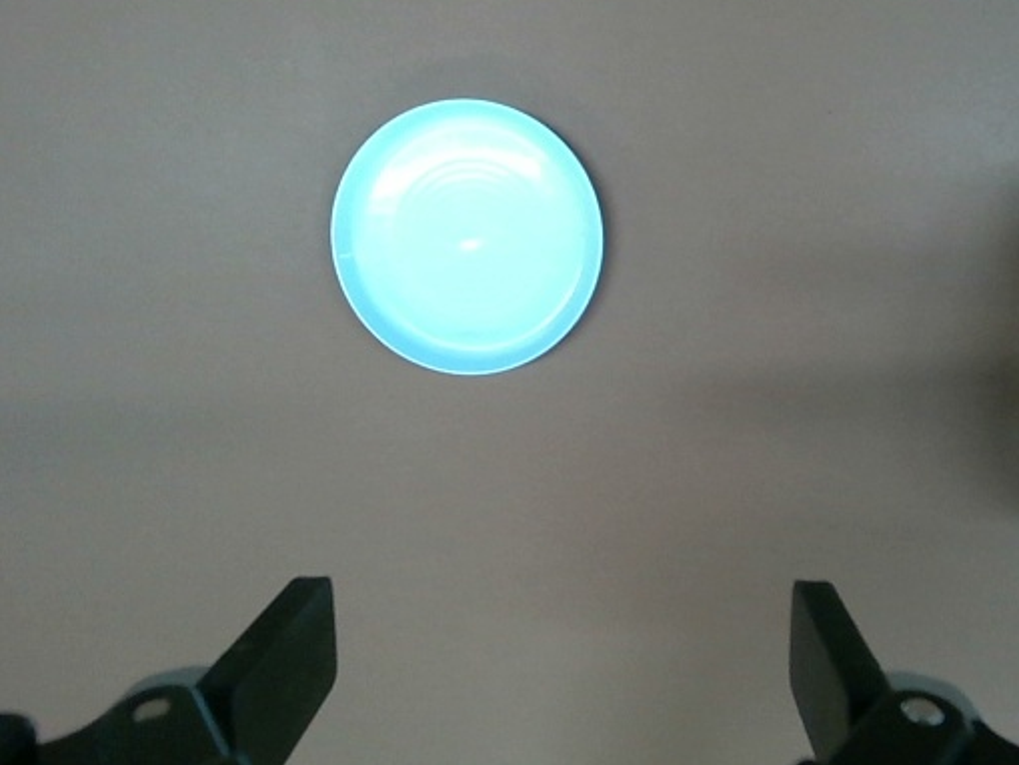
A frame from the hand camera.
Give your best guess for how wide the light blue plate located at x=467, y=237 is. Measure in millimetres. -> 186
